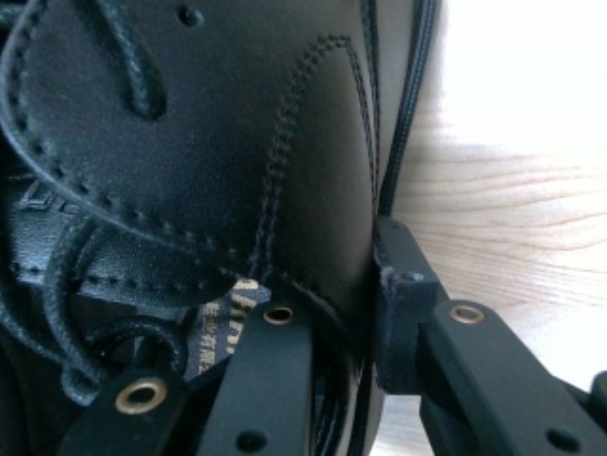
Operator: Is the spot at (262, 194) at a shallower depth than the spot at (505, 189)? True or false?
Robot: True.
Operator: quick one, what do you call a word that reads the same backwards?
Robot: It's called a palindrome.
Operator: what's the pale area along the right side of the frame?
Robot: A light wood-grain surface
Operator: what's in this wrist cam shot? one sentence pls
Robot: A close-up of a black lace-up leather shoe at the gripper's dark fingers, with a pale wood-grain surface on the right.
Operator: The shoe at (198, 143) — depth? Report lengths in metres.
Robot: Roughly 0.066 m.
Operator: How far does the camera sit from the spot at (90, 436)? Report lengths in metres.
Robot: The spot at (90, 436) sits about 0.052 m away.
Operator: Check if the spot at (585, 196) is closer to camera than the spot at (313, 246). True or false?
Robot: False.
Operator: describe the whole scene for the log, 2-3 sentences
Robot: A black leather item with stitched seams and dark laces fills the left and middle of the view, and it looks like a shoe. Dark gripper parts with brass-coloured rings come in from the bottom, with one finger against the item's edge. A light wood-grain surface shows on the right, brightly lit toward the top.
